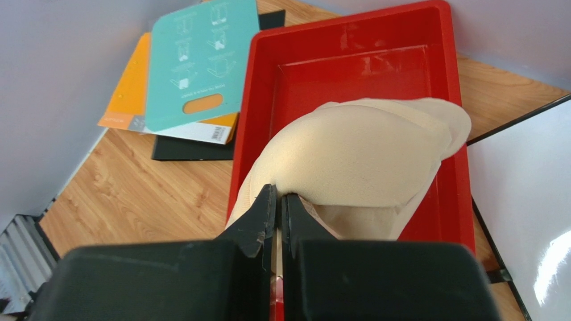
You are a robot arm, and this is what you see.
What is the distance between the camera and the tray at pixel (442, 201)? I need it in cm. about 36.6 centimeters
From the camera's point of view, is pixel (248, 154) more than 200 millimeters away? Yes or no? yes
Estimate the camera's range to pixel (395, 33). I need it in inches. about 17.2 inches
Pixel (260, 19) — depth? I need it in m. about 0.589 meters
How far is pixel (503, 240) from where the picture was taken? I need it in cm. about 32.1 centimeters
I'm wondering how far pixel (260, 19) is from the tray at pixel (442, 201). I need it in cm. about 47.7 centimeters
